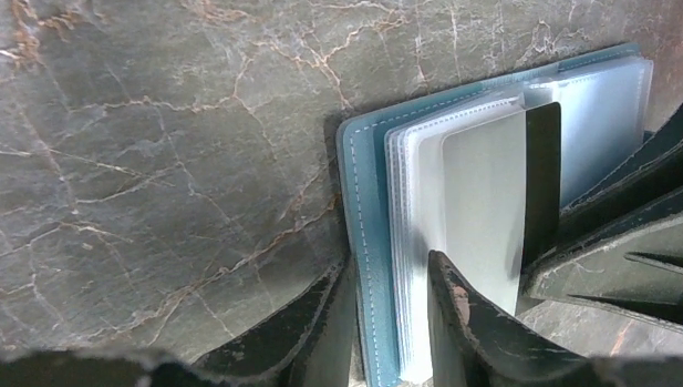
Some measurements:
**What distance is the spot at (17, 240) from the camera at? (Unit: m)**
It's about 0.104m away.

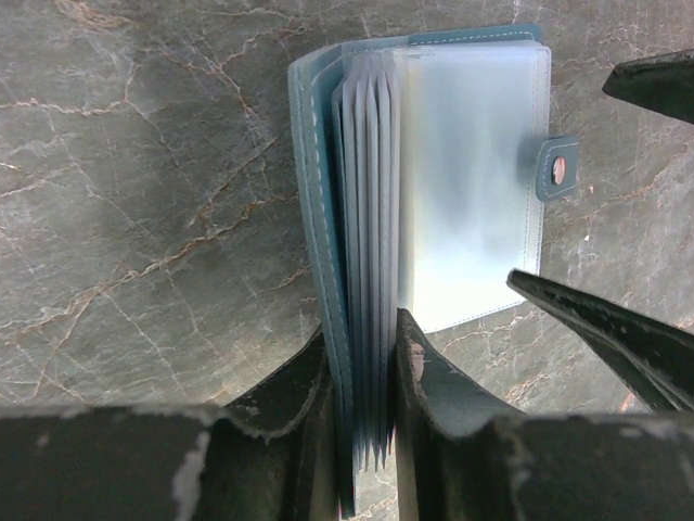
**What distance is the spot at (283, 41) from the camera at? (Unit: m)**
It's about 0.134m away.

